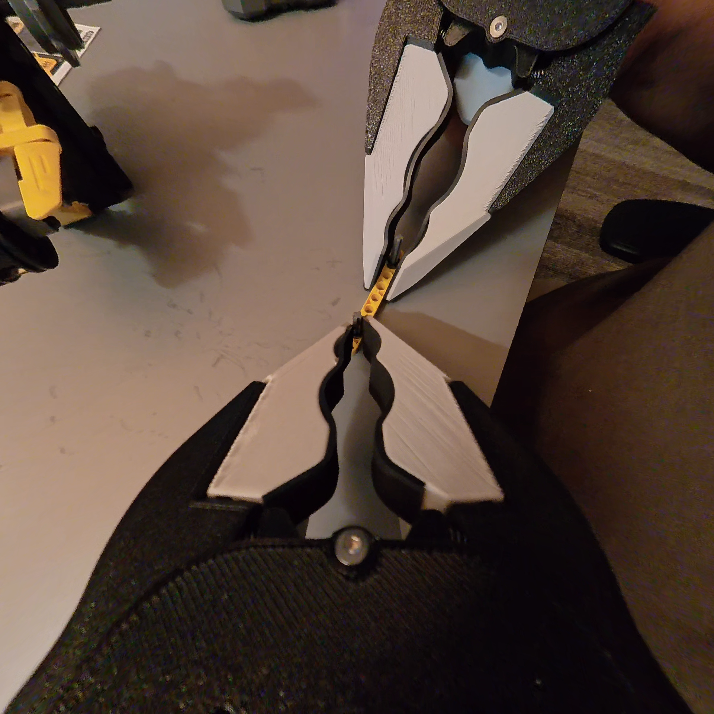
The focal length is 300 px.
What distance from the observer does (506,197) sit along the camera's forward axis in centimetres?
13.1

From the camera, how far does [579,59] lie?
0.358 ft

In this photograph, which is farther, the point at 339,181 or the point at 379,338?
the point at 339,181

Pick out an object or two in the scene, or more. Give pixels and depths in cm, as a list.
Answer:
- grey table (154,347): 16.7 cm

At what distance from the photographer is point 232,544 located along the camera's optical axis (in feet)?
0.182

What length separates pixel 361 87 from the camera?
23.7cm

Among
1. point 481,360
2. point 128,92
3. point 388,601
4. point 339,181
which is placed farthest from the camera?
point 128,92

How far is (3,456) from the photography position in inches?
5.83

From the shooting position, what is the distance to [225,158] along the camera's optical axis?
21.2 cm

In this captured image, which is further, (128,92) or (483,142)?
(128,92)

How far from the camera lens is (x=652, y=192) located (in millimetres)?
1159

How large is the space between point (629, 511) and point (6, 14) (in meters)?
0.322

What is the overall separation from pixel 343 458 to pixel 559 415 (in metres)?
0.108

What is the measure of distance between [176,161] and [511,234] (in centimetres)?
23.5

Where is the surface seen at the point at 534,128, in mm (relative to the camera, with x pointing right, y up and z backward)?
(71, 91, -120)

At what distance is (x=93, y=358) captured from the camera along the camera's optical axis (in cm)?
16.5

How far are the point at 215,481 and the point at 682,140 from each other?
1.129ft

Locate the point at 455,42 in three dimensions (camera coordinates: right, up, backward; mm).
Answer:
(39, 125, -119)
